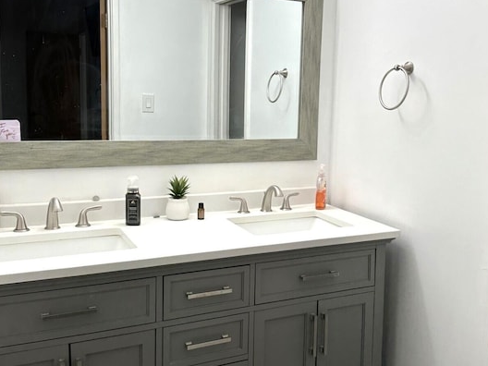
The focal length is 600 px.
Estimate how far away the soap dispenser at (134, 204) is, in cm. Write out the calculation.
Edge pixels: (133, 176), (133, 226)
True size ≈ 19.2 cm
Size in the image = 226 - 176 = 50 px
Depth = focal length * true size / size in the image = 600 * 19.2 / 50 = 230.4 cm
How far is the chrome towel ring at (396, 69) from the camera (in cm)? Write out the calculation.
Edge pixels: (405, 61), (392, 111)
True size ≈ 20.1 cm
Size in the image = sqrt((405 - 392)^2 + (111 - 61)^2) = 52 px
Depth = focal length * true size / size in the image = 600 * 20.1 / 52 = 231.9 cm
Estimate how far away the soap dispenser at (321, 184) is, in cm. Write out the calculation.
Edge pixels: (321, 164), (321, 210)
True size ≈ 20.9 cm
Size in the image = 210 - 164 = 46 px
Depth = focal length * true size / size in the image = 600 * 20.9 / 46 = 272.6 cm
